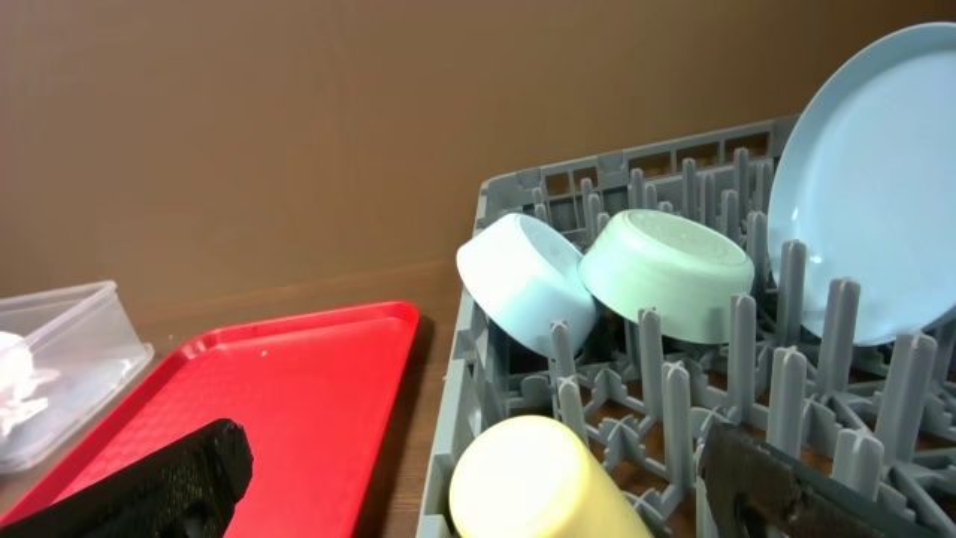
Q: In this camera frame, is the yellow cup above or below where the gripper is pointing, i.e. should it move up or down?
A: down
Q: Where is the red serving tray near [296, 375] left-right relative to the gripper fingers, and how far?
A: left 175 mm
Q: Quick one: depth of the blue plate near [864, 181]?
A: about 319 mm
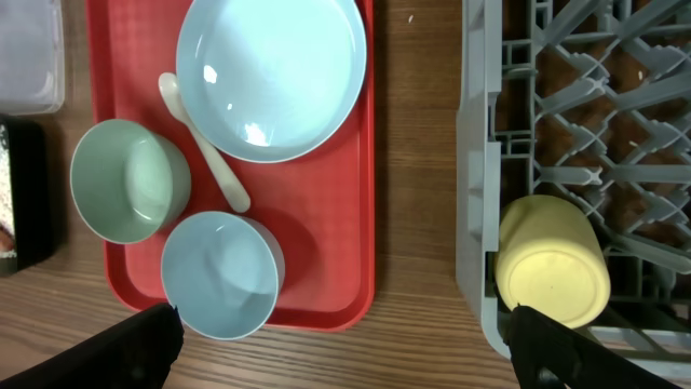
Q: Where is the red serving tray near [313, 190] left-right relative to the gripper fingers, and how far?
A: left 29 mm
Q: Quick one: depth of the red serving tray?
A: about 337 mm
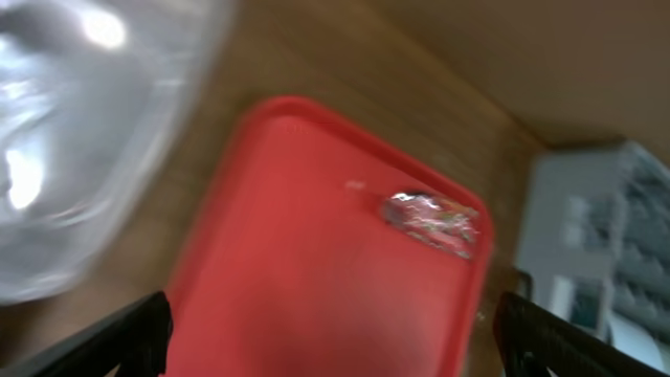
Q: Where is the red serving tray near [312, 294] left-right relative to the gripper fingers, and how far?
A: left 20 mm
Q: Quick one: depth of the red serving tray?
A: about 305 mm
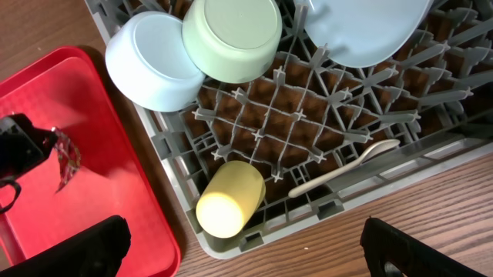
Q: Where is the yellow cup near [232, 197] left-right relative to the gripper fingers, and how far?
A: left 14 mm
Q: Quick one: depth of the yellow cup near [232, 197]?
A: about 270 mm
